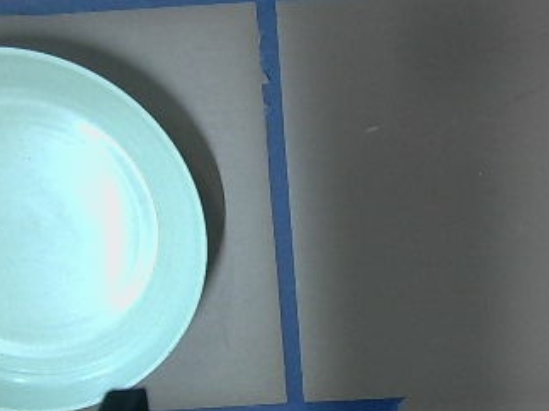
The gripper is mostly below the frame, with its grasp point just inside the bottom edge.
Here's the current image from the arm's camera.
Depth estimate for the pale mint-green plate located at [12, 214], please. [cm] 42.4cm
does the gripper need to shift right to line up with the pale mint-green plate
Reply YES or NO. NO
